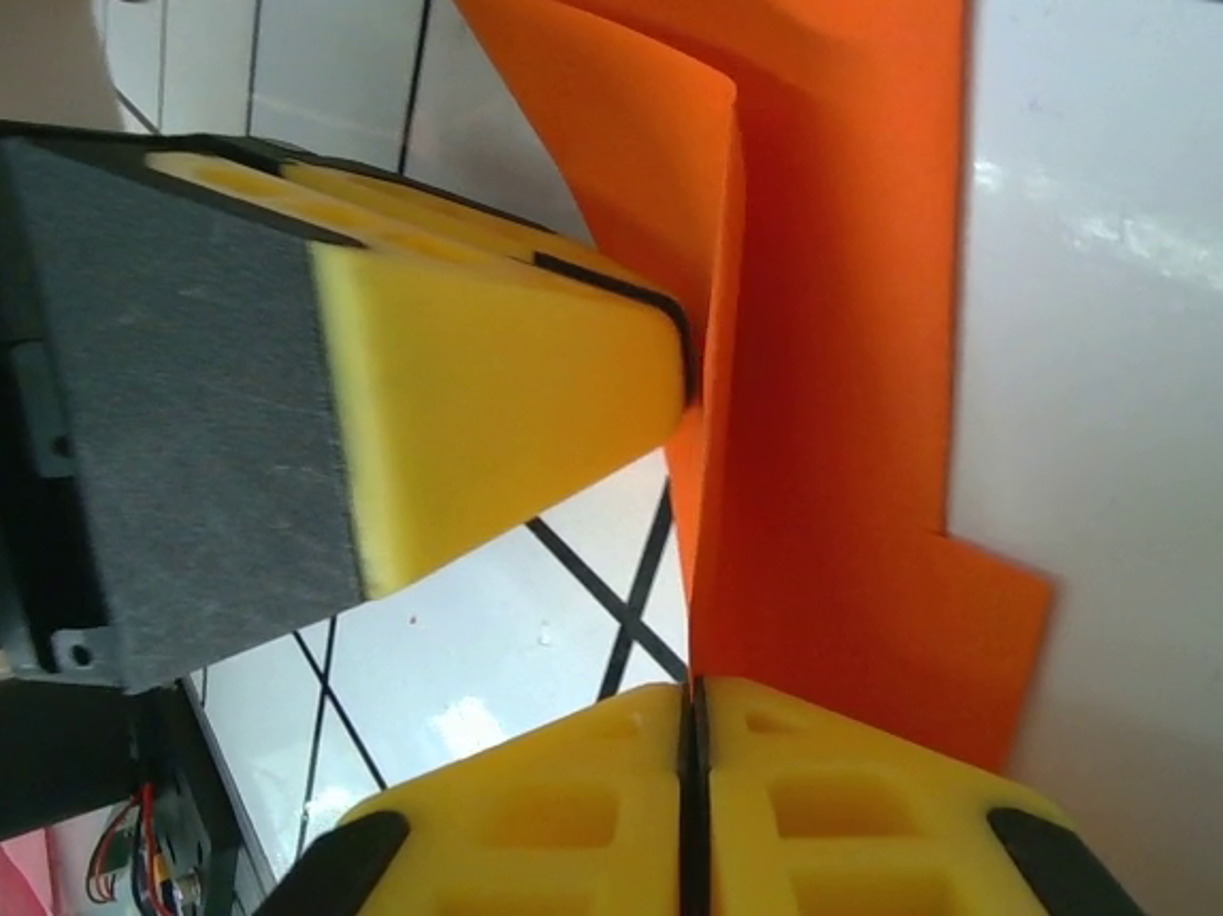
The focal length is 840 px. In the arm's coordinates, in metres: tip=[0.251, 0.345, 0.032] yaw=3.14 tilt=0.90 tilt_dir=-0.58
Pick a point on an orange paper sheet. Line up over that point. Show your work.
Orange paper sheet: at (731, 64)
Going straight down, the gripper lands at: (802, 683)
Offset right in the picture ≈ -0.007 m
Offset up in the picture ≈ 0.079 m
Picture right, in the arm's axes = (cos(yaw), sin(yaw)) = (cos(3.14), sin(3.14)) = (-1.000, 0.002)
Picture up, in the arm's axes = (-sin(yaw), cos(yaw)) = (-0.002, -1.000)
Move = offset right * picture right + offset up * picture up = -0.007 * (-1.000, 0.002) + 0.079 * (-0.002, -1.000) = (0.007, -0.079) m
New position = tip + move = (0.251, 0.345) + (0.007, -0.079) = (0.258, 0.266) m
Length of the move = sqrt(0.007^2 + (-0.079)^2) = 0.079 m
Lined up before the move (within 0.02 m)? 0.079 >= 0.02, so no
